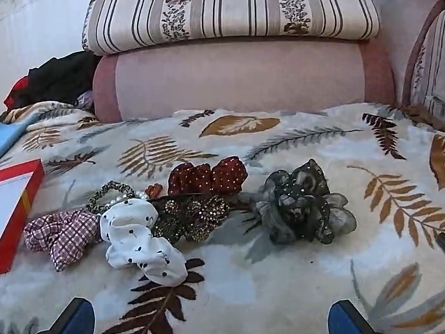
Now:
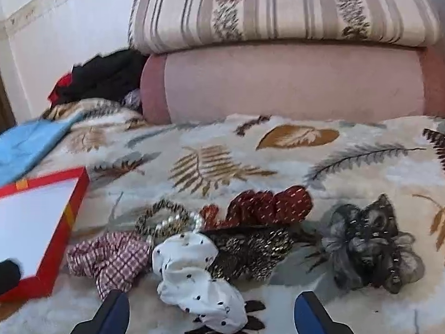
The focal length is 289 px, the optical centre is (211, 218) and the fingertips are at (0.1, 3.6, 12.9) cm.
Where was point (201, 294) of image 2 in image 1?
[142, 246]
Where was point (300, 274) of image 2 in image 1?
[238, 235]
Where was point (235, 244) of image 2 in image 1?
[172, 204]
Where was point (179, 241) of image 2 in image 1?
[122, 205]
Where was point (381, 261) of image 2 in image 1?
[310, 214]
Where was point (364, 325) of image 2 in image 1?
[301, 274]
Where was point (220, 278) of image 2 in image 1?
[161, 237]
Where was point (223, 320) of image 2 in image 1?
[164, 271]
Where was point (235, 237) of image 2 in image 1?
[172, 200]
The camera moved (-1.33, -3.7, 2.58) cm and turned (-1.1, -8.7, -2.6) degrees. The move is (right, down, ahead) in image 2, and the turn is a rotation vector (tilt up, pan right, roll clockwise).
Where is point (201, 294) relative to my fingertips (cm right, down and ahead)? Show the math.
Same point in image 1: (142, 246)
Lens distortion: small
Without the rotation = (142, 246) rotated by (1.1, 8.7, 2.6) degrees = (186, 238)
Parallax in y = 238 - 294 = -56 px
Pixels from centre = 238 - 218 = 20 px
Depth = (focal length * move down - pixels from centre * move ahead) / parallax = (289 * (-3.7) - 20 * 2.58) / (-56) = (-1069.3 - 51.6) / (-56) = -1120.9 / (-56) = 20.0 cm
Right of the camera = (x - centre x) * depth / focal length = (201 - 211) * 20.0 / 289 = -0.7 cm
Down from the camera = (y - centre y) * depth / focal length = (294 - 218) * 20.0 / 289 = 5.3 cm
Offset = (right, down, depth) - fingertips = (-0.7, 5.3, 20.0) - (0.1, 3.6, 12.9) = (-0.8, 1.7, 7.1) cm
Between the fingers? no
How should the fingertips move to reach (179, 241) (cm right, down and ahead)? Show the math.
Same point in image 1: (122, 205)
Lens distortion: small
Without the rotation = (122, 205) rotated by (1.1, 8.7, 2.6) degrees = (169, 197)
Parallax in y = 197 - 241 = -44 px
Pixels from centre = 197 - 218 = -21 px
Depth = (focal length * move down - pixels from centre * move ahead) / parallax = (289 * (-3.7) - (-21) * 2.58) / (-44) = (-1069.3 - (-54.18)) / (-44) = -1015.12 / (-44) = 23.1 cm
Right of the camera = (x - centre x) * depth / focal length = (179 - 211) * 23.1 / 289 = -2.6 cm
Down from the camera = (y - centre y) * depth / focal length = (241 - 218) * 23.1 / 289 = 1.8 cm
Offset = (right, down, depth) - fingertips = (-2.6, 1.8, 23.1) - (0.1, 3.6, 12.9) = (-2.7, -1.8, 10.2) cm
Between the fingers? no
